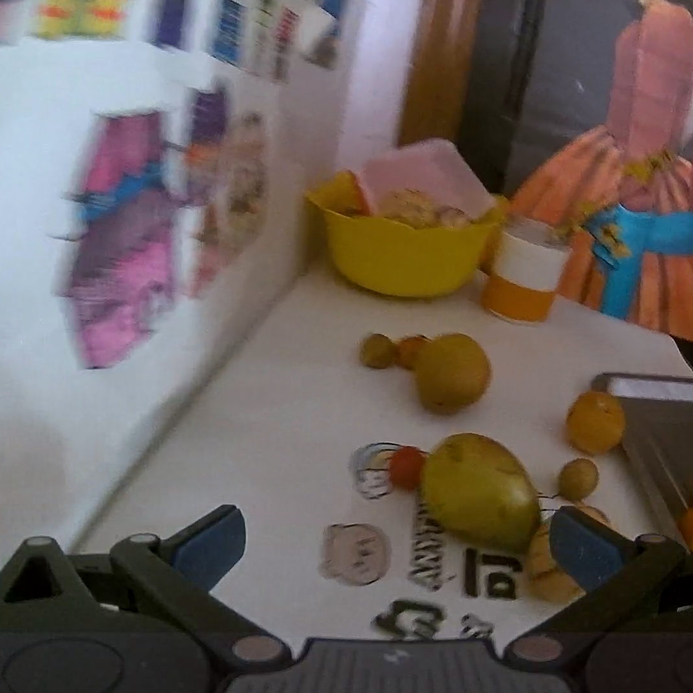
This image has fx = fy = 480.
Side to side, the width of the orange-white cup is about 3.0 inches.
